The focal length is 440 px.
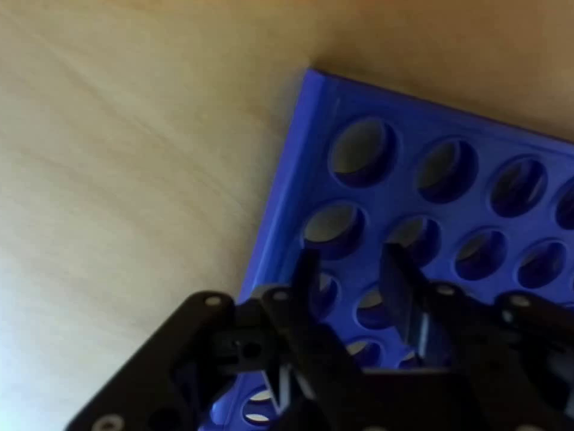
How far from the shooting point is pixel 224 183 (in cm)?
16.8

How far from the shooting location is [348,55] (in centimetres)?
14.6

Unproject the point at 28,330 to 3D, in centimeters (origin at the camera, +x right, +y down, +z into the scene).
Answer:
(-11.9, 5.3, 19.8)

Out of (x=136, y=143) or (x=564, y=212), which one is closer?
(x=136, y=143)

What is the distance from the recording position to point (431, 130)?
0.15 meters

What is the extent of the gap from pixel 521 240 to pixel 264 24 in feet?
0.42

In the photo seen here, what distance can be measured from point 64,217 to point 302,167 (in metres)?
0.09

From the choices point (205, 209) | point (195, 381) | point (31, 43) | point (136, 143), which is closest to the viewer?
point (195, 381)

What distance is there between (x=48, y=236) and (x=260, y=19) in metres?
0.11

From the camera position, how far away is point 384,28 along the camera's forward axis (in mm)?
142

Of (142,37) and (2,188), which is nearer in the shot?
(142,37)

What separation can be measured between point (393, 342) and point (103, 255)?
0.421 feet

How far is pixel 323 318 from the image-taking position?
17.7 centimetres

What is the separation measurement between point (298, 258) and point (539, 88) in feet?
0.36

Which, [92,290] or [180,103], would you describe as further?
[92,290]

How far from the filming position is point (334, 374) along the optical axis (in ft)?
0.28

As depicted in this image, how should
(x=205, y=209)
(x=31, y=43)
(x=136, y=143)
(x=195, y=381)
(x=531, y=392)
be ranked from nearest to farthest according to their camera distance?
(x=531, y=392) → (x=195, y=381) → (x=31, y=43) → (x=136, y=143) → (x=205, y=209)

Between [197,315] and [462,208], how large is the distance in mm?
106

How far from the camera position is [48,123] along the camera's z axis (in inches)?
5.53

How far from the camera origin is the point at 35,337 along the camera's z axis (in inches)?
7.94

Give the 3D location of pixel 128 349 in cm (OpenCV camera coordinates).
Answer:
(-8.1, 6.8, 22.0)

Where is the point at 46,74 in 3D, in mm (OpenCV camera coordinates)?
(-73, -43, 131)

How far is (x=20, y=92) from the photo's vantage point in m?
0.13
